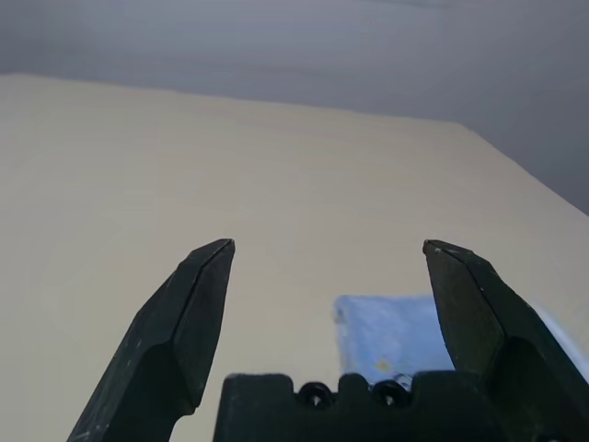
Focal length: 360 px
nearer the camera? the spot at pixel (314, 292) or the spot at pixel (86, 321)
=> spot at pixel (86, 321)
How distant is the spot at pixel (441, 396) from the spot at pixel (314, 292) in millimeters? Digits only.
=> 253
Is the spot at pixel (441, 396) or is the spot at pixel (530, 105) the farther one from the camera?
=> spot at pixel (530, 105)
Guess how far the spot at pixel (24, 288) is from the lens. (in millimeters) Digits only.
=> 273
Check: the spot at pixel (144, 31) nearer than 1000mm to camera?
=> yes
How far away does the spot at pixel (34, 350) sit from the point where this was shot in millimeters? Digits only.
=> 227
